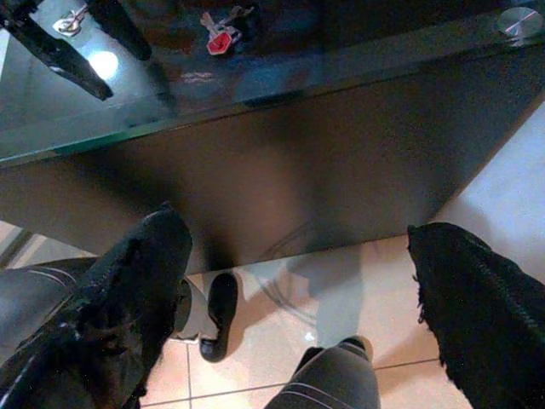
Out of the point at (240, 51) and the point at (238, 392), the one further from the camera is the point at (238, 392).
The image puts the point at (52, 291) at a depth of 28.3 centimetres.
The camera is separated from the point at (152, 132) by 30.9 centimetres.
The distance between the lens and the point at (20, 279) is 28.6 centimetres.
Of the point at (50, 53) and the point at (212, 311), the one farther from the camera is the point at (212, 311).
Between the point at (212, 311) and the point at (152, 132), the distance is 49.5 centimetres.
